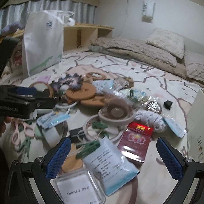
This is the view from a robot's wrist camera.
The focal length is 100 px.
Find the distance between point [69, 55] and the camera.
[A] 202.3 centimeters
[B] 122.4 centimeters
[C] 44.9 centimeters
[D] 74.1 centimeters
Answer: D
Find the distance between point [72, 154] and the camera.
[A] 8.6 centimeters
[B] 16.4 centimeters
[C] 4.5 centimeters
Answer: B
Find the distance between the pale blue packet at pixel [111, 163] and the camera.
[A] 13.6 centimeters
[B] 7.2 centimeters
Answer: A
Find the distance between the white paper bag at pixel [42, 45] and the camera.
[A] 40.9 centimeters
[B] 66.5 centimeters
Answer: A
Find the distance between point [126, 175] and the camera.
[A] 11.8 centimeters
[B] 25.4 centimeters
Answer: A
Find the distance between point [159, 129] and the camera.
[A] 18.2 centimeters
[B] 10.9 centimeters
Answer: A
